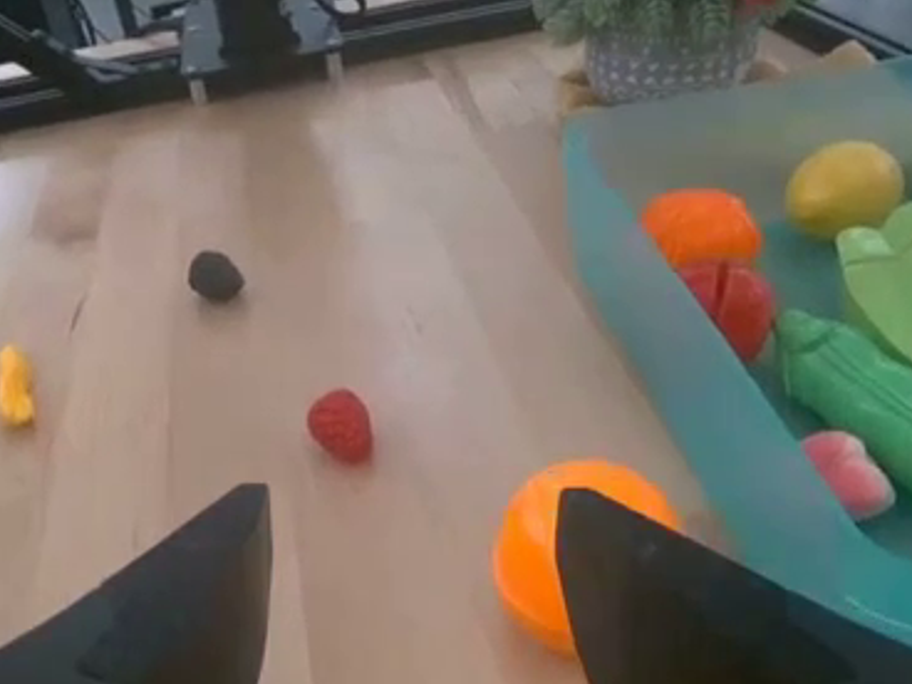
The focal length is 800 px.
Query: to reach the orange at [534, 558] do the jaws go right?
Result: yes
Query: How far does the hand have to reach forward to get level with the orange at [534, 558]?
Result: 10 centimetres
